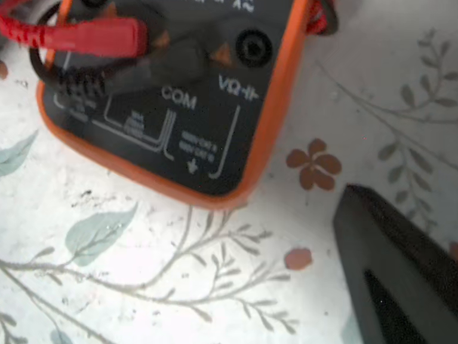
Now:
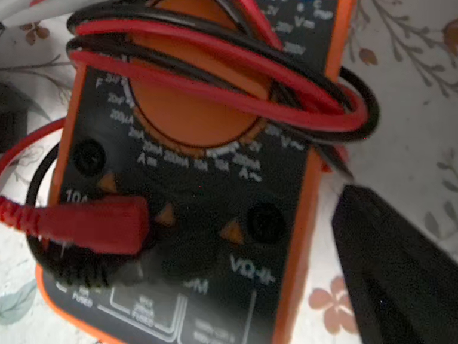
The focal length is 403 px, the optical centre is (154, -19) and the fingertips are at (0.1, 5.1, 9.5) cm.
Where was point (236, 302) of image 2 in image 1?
[221, 115]
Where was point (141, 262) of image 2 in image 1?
[137, 68]
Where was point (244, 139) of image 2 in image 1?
out of view
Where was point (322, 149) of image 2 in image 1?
out of view
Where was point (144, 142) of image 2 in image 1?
out of view
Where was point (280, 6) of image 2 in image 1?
out of view
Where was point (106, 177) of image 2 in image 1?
[109, 7]
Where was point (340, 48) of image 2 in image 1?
out of view
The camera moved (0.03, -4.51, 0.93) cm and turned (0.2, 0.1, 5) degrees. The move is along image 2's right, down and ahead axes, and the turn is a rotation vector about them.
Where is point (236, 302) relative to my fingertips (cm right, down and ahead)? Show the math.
Same point in image 1: (221, 115)
Lens distortion: small
Corrected for the turn = (221, 115) rotated by (-0.2, -0.1, -5) degrees = (232, 110)
Shift in y = 110 - 302 = -192 px
Pixels from centre = 110 - (-19) = 129 px
Depth = (focal length * move down - pixels from centre * move ahead) / shift = (403 * (-4.51) - 129 * 0.93) / (-192) = (-1817.53 - 119.97) / (-192) = -1937.5 / (-192) = 10.1 cm
Right of the camera ~ 2.1 cm
Down from the camera ~ 7.5 cm
Offset = (right, down, depth) - fingertips = (2.1, 7.5, 10.1) - (0.1, 5.1, 9.5) = (2.0, 2.4, 0.6) cm
Would the fingertips close on that exact spot? no
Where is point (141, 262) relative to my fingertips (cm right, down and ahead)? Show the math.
Same point in image 1: (137, 68)
Lens distortion: small
Corrected for the turn = (137, 68) rotated by (-0.2, -0.1, -5) degrees = (144, 71)
Shift in y = 71 - 262 = -191 px
Pixels from centre = 71 - (-19) = 90 px
Depth = (focal length * move down - pixels from centre * move ahead) / shift = (403 * (-4.51) - 90 * 0.93) / (-191) = (-1817.53 - 83.7) / (-191) = -1901.23 / (-191) = 10.0 cm
Right of the camera ~ -0.3 cm
Down from the camera ~ 6.5 cm
Offset = (right, down, depth) - fingertips = (-0.3, 6.5, 10.0) - (0.1, 5.1, 9.5) = (-0.4, 1.4, 0.5) cm
Would the fingertips close on that exact spot? maybe
